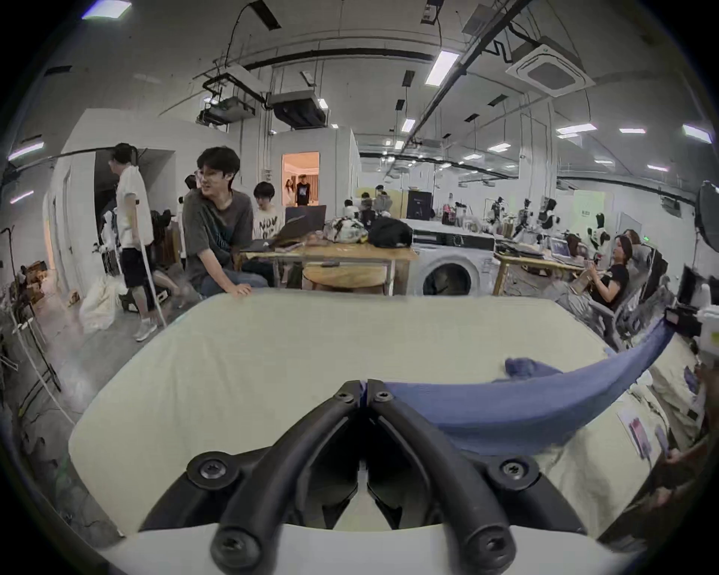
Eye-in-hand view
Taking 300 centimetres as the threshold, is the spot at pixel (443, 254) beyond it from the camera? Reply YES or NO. NO
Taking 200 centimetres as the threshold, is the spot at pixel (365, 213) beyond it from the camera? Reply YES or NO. YES
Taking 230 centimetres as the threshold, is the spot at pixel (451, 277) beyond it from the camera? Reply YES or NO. NO
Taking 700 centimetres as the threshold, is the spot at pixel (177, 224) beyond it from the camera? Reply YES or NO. NO
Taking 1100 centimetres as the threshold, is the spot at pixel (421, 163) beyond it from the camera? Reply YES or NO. NO
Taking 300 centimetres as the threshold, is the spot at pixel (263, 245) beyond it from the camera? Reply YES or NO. NO
